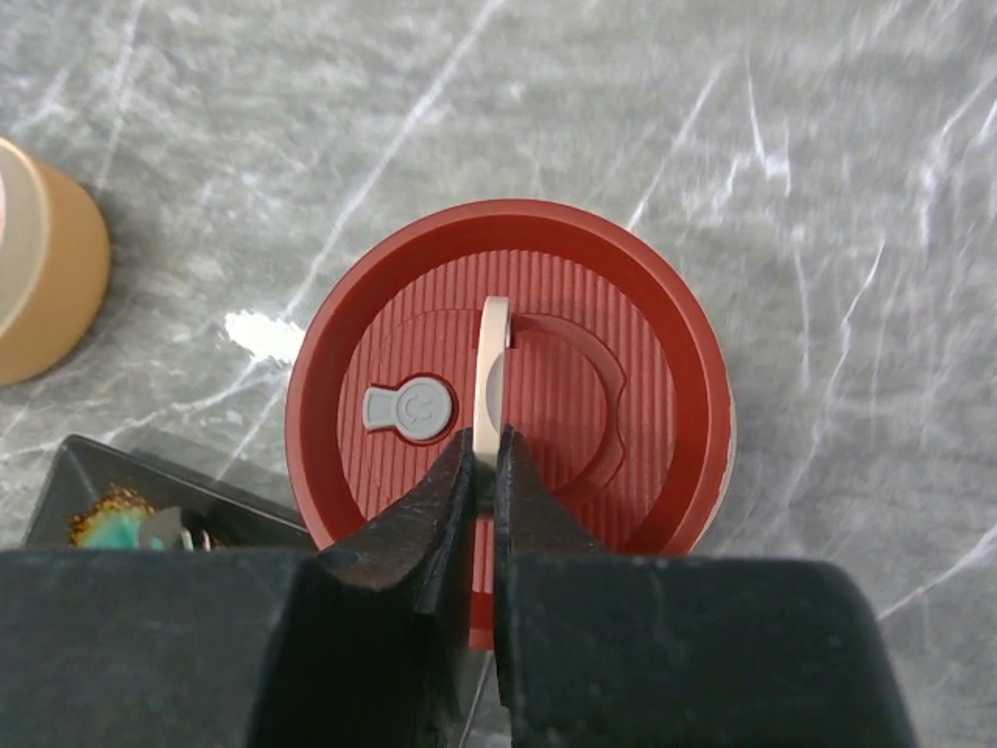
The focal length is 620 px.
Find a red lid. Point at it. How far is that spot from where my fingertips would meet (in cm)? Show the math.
Where the fingertips would meet: pixel (488, 447), depth ~ 14.9 cm
Red lid: pixel (617, 390), depth ~ 16.1 cm
Ahead = object depth - fingertip depth = 16.1 - 14.9 = 1.2 cm
Right of the fingertips ~ 3.4 cm
Down from the fingertips ~ -1.3 cm
Total distance = sqrt(ahead**2 + right**2 + down**2) = sqrt(1.2**2 + 3.4**2 + (-1.3)**2) = 3.8 cm
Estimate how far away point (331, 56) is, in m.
0.304
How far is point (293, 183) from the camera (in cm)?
29.5
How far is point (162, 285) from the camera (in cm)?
29.8
